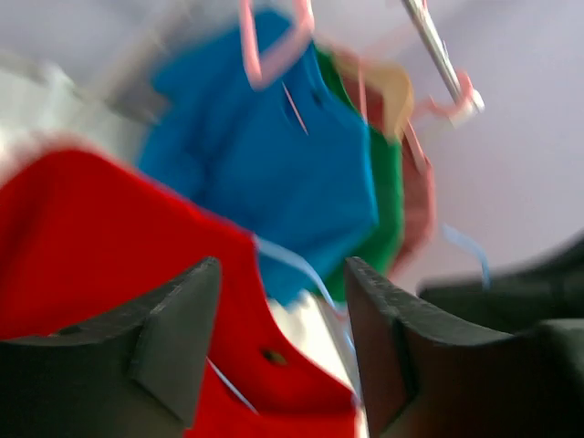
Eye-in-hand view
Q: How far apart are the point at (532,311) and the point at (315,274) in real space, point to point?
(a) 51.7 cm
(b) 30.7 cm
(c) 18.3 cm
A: b
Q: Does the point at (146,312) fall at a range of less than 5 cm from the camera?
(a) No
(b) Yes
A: a
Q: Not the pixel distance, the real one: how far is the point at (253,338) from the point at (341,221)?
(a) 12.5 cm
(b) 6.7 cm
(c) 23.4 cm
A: c
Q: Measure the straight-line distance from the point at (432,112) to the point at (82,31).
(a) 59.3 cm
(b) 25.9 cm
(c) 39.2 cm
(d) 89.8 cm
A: a
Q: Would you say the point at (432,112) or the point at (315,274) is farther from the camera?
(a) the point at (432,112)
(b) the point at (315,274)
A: a
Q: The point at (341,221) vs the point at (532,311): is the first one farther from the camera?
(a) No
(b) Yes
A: b
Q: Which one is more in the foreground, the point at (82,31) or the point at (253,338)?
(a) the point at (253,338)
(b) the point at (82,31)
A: a
